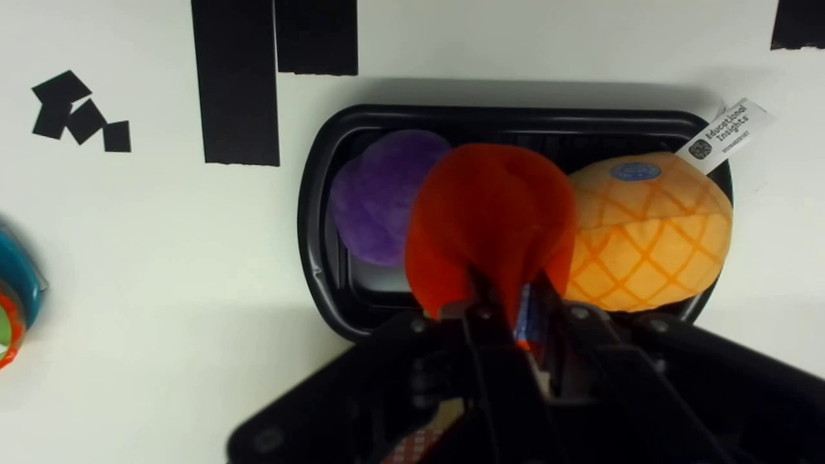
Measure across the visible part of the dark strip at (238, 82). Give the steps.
Real span ≈ 4.9 cm
Endpoints: (198, 84), (274, 81)
Apparent span = √((274 - 198)² + (84 - 81)²) = 76 px
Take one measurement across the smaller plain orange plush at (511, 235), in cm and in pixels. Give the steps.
Real span ≈ 5.6 cm
Endpoints: (410, 224), (573, 243)
Apparent span = √((573 - 410)² + (243 - 224)²) = 164 px
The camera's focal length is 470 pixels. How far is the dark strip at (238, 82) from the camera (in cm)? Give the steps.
Distance from the camera = focal length · real span / apparent span = 470 · 4.9 / 76 = 30.3 cm
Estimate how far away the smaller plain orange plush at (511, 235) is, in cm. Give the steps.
Distance from the camera = focal length · real span / apparent span = 470 · 5.6 / 164 = 16.0 cm
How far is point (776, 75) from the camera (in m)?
0.28
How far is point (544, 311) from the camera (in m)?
0.14
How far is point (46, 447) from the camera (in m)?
0.39
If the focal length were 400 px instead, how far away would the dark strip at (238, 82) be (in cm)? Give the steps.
Distance from the camera = focal length · real span / apparent span = 400 · 4.9 / 76 = 25.8 cm
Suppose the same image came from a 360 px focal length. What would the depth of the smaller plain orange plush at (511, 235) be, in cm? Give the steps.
Distance from the camera = focal length · real span / apparent span = 360 · 5.6 / 164 = 12.3 cm
